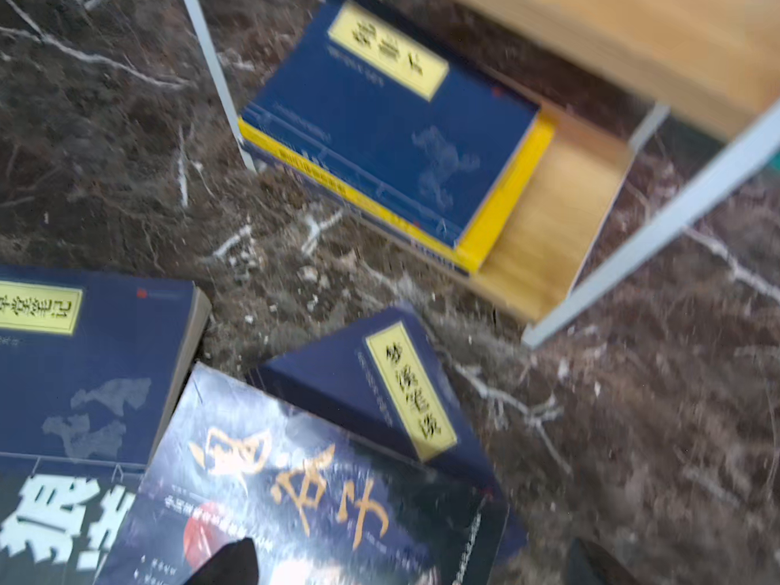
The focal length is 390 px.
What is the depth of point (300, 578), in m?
0.226
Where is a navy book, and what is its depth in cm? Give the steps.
Position in the image: (38, 376)
Edge pixels: (24, 471), (44, 269)
Apparent span = √((44 - 24)² + (471 - 269)²) = 203 px
Real span ≈ 12.8 cm
Distance = focal length × real span / apparent span = 390 × 12.8 / 203 = 24.6 cm
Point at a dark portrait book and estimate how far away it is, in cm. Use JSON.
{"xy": [376, 539], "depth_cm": 23.3}
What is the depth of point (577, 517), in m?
0.283
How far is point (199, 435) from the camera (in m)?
0.233
